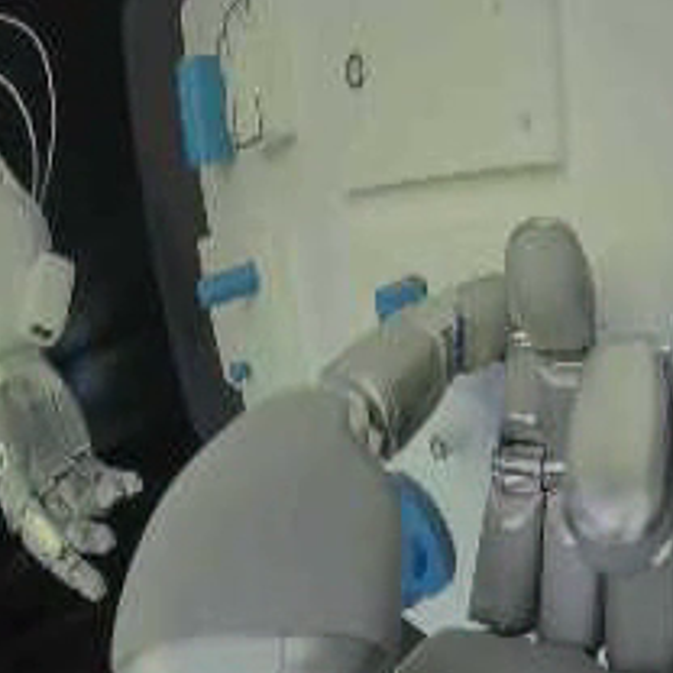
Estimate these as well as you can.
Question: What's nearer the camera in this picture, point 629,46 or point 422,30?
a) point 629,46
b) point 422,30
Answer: a

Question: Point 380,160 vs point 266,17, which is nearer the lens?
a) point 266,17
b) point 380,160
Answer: b

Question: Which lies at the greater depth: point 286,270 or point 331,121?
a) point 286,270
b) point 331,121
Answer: a

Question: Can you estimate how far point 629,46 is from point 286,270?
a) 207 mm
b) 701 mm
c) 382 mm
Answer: a

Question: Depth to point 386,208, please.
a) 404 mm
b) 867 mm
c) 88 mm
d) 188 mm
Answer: d

